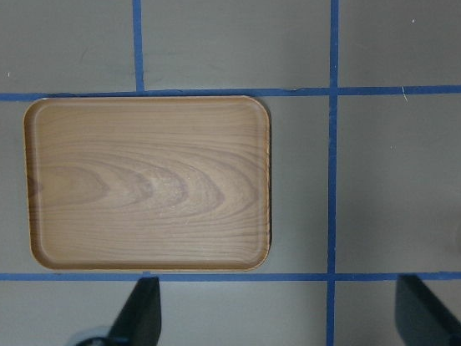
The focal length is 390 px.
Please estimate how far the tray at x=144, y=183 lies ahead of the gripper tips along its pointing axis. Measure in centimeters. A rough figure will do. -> Approximately 34 cm
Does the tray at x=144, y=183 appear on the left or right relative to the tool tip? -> Left
